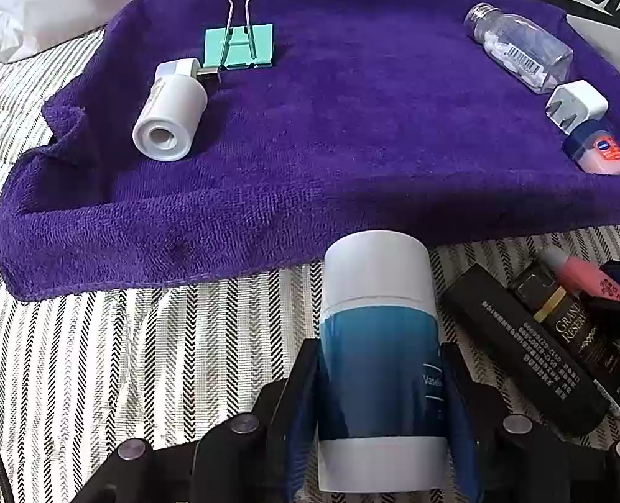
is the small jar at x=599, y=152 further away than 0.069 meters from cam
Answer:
Yes.
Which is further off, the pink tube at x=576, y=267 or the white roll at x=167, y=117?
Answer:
white roll
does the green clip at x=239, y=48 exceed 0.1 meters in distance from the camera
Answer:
Yes.
